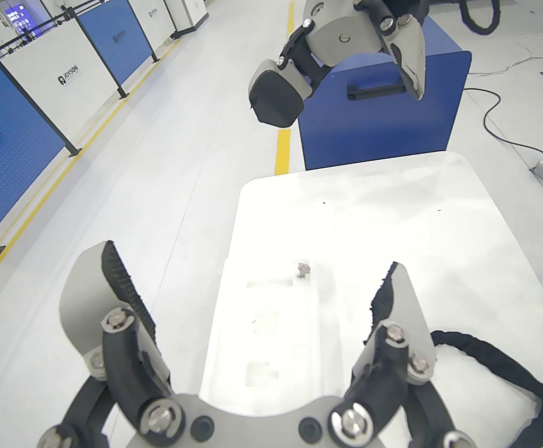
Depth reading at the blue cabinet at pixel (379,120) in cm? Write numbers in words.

Seventy-two centimetres

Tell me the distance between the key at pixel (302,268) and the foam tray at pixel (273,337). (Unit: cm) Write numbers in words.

Fifteen centimetres

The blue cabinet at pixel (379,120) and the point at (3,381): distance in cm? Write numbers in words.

Two hundred nineteen centimetres

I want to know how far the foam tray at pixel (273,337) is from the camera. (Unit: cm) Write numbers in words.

Forty-three centimetres

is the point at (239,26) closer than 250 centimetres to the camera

No

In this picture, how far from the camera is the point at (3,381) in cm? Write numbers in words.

One hundred seventeen centimetres

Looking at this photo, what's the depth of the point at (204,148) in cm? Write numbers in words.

Two hundred twenty-three centimetres

